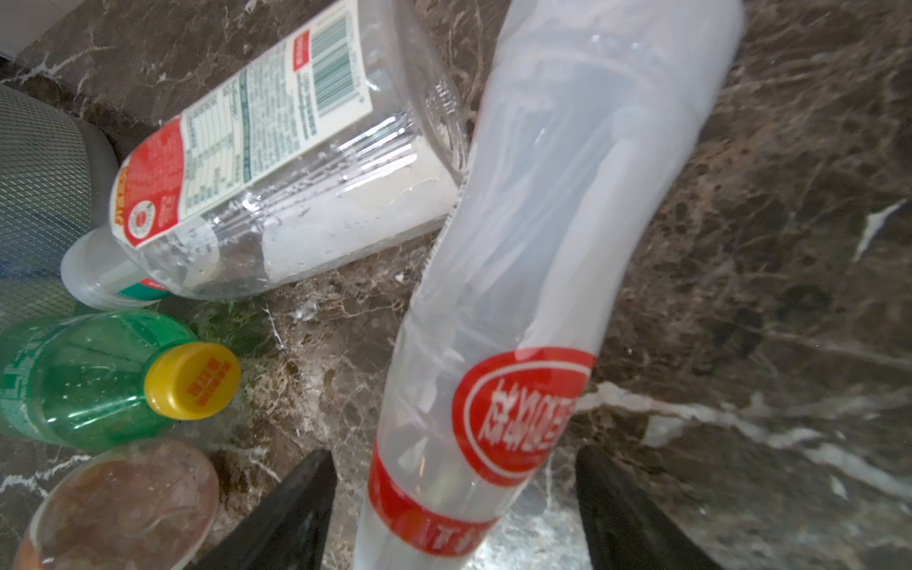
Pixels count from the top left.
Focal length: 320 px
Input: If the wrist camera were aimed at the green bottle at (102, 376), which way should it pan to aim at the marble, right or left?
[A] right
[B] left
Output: A
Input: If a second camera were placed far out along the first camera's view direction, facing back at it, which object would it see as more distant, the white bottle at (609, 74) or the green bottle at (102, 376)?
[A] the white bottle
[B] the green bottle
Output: A
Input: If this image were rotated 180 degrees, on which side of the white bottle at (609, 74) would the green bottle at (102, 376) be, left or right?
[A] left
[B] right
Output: B
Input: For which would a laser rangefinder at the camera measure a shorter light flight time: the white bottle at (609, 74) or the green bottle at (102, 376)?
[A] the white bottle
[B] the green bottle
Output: A
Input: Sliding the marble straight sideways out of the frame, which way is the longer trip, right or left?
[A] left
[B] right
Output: A
